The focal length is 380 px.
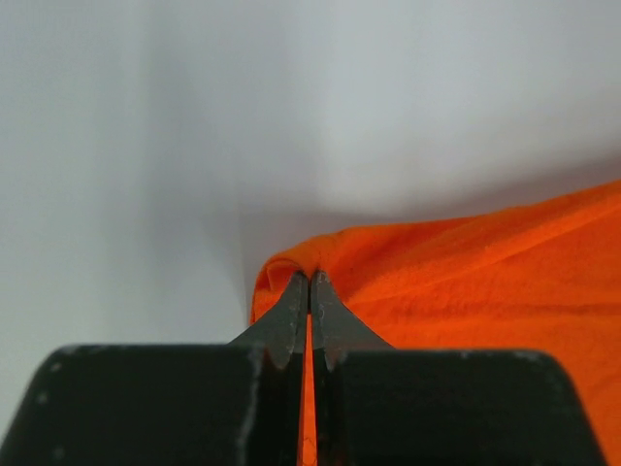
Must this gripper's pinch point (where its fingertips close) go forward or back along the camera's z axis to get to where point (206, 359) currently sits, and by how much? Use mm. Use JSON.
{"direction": "back", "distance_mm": 116}

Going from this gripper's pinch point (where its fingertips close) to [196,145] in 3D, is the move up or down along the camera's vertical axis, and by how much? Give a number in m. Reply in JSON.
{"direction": "up", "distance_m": 0.060}

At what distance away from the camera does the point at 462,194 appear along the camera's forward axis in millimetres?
206

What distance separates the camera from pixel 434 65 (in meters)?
0.198

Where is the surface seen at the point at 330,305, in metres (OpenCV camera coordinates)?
(0.005, 0.021, 0.106)

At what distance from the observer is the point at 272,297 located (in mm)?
190

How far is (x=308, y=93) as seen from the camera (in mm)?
192

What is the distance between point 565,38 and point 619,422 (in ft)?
0.762

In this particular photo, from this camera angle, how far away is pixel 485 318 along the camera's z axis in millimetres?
210

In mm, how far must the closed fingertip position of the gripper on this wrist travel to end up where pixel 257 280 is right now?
52

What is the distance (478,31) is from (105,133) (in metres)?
0.199

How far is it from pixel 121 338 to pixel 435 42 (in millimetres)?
224

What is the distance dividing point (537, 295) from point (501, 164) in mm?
77

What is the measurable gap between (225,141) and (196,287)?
3.01 inches

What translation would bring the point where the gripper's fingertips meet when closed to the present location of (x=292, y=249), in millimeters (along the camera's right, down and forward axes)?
(-8, -8, 39)

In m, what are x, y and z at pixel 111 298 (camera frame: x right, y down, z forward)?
(-0.102, 0.035, 0.190)

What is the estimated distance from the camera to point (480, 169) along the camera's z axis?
0.675ft

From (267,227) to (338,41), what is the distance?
101 mm

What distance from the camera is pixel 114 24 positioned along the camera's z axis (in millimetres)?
178

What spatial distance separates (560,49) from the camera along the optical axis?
0.205 meters

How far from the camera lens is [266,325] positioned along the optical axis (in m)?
0.090

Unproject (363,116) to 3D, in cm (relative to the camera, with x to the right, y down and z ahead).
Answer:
(2.7, -5.9, 19.6)
